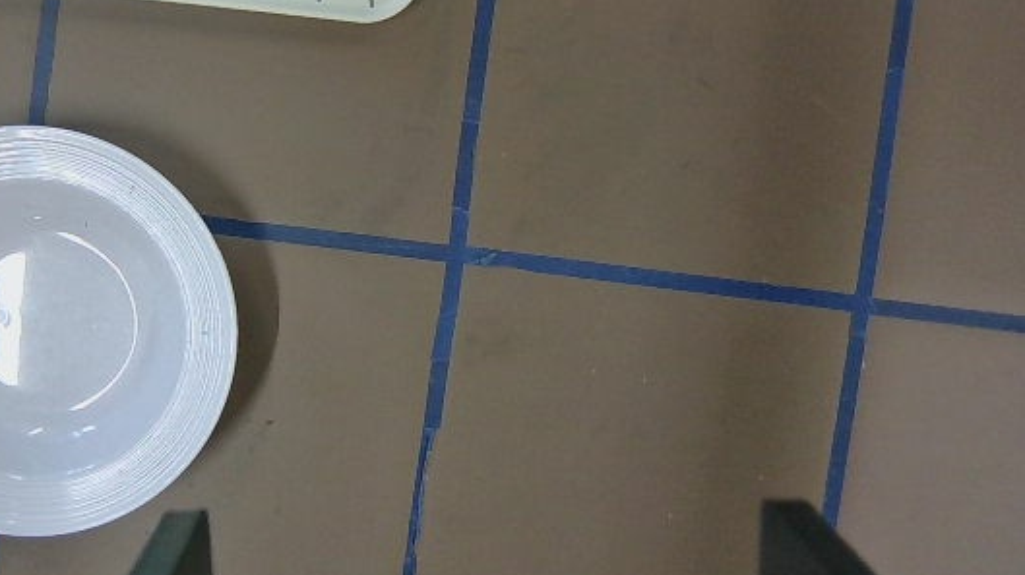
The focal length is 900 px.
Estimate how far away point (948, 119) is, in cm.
51.0
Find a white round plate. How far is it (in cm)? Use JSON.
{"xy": [28, 326], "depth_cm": 50.5}
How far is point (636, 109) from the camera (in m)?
0.509
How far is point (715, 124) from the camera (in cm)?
51.0
